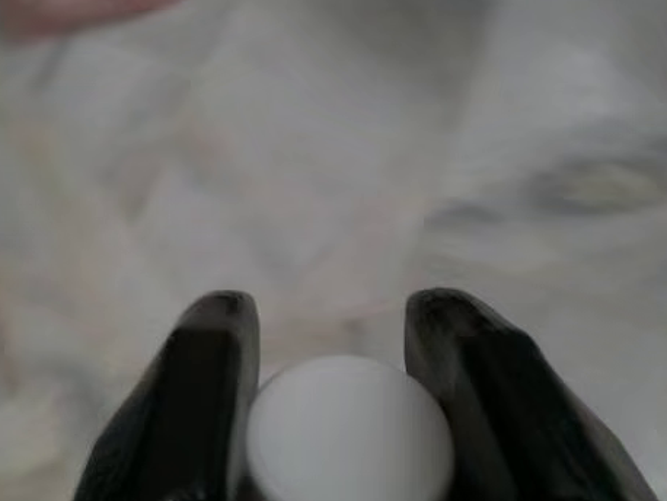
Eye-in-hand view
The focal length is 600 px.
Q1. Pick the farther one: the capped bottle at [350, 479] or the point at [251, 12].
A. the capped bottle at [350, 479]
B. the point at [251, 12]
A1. B

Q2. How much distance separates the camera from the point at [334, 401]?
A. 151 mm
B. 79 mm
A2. B

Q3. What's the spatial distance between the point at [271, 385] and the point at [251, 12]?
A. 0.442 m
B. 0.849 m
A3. B

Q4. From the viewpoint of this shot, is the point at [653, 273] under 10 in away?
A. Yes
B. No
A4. B

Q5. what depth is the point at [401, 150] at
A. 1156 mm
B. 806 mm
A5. B

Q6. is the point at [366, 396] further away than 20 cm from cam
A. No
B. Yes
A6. A

